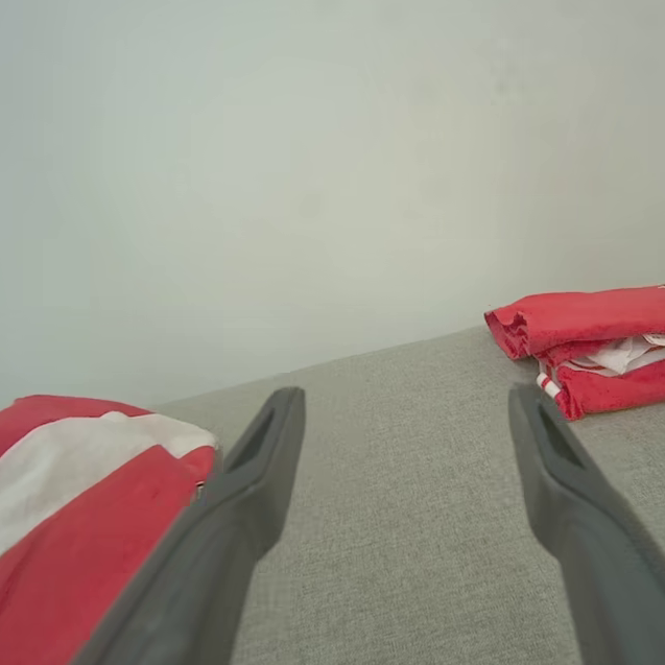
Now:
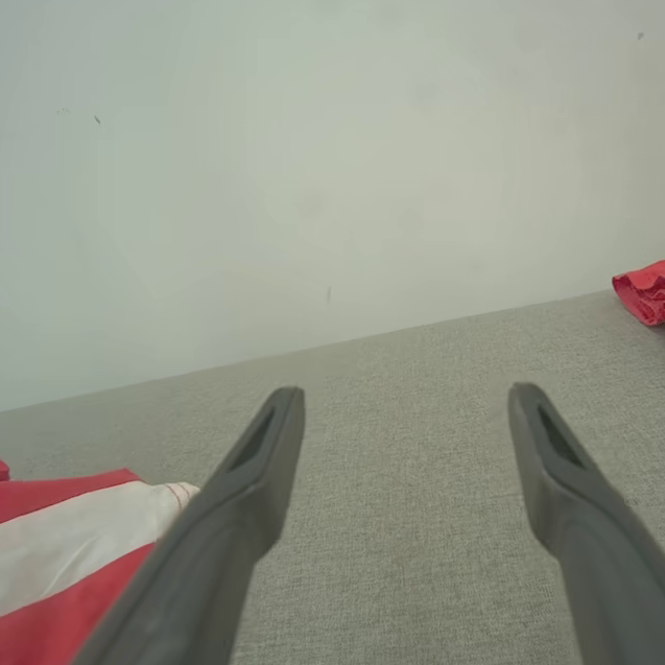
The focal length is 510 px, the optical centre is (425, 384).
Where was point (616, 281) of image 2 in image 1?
[487, 317]
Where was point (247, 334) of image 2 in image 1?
[126, 383]
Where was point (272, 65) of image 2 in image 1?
[137, 108]
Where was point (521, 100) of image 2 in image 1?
[394, 144]
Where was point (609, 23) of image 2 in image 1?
[471, 73]
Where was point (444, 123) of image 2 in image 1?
[319, 166]
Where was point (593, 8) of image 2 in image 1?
[455, 59]
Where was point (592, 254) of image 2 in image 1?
[475, 288]
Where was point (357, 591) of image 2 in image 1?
out of view
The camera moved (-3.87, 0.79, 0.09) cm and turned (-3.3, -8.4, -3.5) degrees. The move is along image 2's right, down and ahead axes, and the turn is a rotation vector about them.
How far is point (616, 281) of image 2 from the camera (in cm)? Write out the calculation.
Match in image 1: (487, 317)
Lens distortion: small
Without the rotation = (487, 317) rotated by (3.3, 8.4, 3.5) degrees = (571, 291)
Parallax in x = 571 - 616 = -45 px
Pixels from centre = 571 - 425 = 146 px
Depth = (focal length × move right - pixels from centre × move ahead) / parallax = (510 × (-3.87) - 146 × 0.09) / (-45) = (-1973.7 - 13.14) / (-45) = -1986.84 / (-45) = 44.2 cm
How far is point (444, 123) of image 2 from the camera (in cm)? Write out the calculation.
Match in image 1: (319, 166)
Lens distortion: small
Without the rotation = (319, 166) rotated by (3.3, 8.4, 3.5) degrees = (408, 131)
Parallax in x = 408 - 444 = -36 px
Pixels from centre = 408 - 425 = -17 px
Depth = (focal length × move right - pixels from centre × move ahead) / parallax = (510 × (-3.87) - (-17) × 0.09) / (-36) = (-1973.7 - (-1.53)) / (-36) = -1972.17 / (-36) = 54.8 cm
